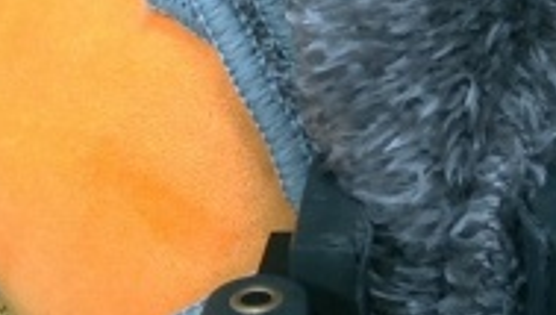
Between pixel (395,281) and pixel (101,192), what's closest to the camera? Answer in a sentence.
Answer: Pixel (395,281) is closest.
depth of pixel (442,225)
In centimetres, please. Answer in a sentence.
Answer: It's roughly 7.5 centimetres from the lens.
Estimate depth: pixel (413,139). In centimetres, please. Tell me briefly.
Answer: 7.5 centimetres or so.
Please give distance of pixel (107,175) from pixel (442,225). In centimetres, please. Tell me briefly.
Answer: Estimated: 5.4 centimetres.
From the camera's point of view, which is nearer: pixel (516,66) or pixel (107,175)? Tell me briefly.
Answer: Pixel (516,66).
